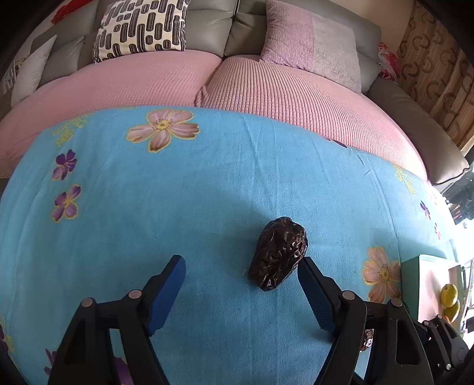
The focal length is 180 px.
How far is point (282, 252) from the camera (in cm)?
12.0
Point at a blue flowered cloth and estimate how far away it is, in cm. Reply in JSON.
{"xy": [111, 193], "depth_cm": 13.7}
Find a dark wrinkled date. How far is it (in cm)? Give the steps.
Position in the image: (282, 245)
Endpoints: (254, 281), (298, 223)
Size in pixels = √((298 - 254)² + (281 - 223)²) = 73 px
True size ≈ 5.2 cm
Distance from the camera = focal length · true size / size in pixels = 180 · 5.2 / 73 = 12.8 cm
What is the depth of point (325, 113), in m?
0.301
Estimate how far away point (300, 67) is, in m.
0.442
